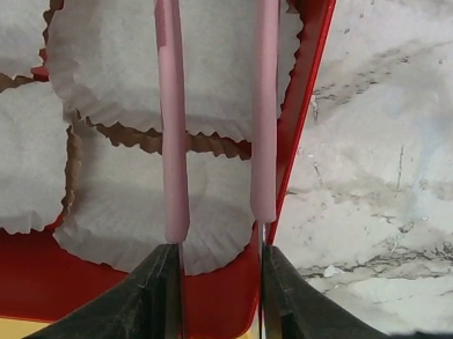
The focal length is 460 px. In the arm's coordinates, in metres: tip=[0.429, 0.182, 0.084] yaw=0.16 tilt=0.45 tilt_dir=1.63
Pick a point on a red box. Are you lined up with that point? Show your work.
Red box: pixel (0, 274)
Going straight down, the gripper lands at: (218, 188)
Offset right in the image ≈ -0.086 m
Offset up in the image ≈ -0.020 m
Image right, in the arm's axes = (cos(yaw), sin(yaw)) = (cos(0.16), sin(0.16)) = (0.987, 0.159)
Image up, in the arm's axes = (-sin(yaw), cos(yaw)) = (-0.159, 0.987)
Move = offset right * image right + offset up * image up = -0.086 * (0.987, 0.159) + (-0.020) * (-0.159, 0.987) = (-0.082, -0.033) m
Target = tip + move = (0.429, 0.182) + (-0.082, -0.033) = (0.347, 0.149) m
Length of the move = sqrt((-0.082)^2 + (-0.033)^2) = 0.088 m
Lined up (within 0.02 m)? 0.088 >= 0.02, so no
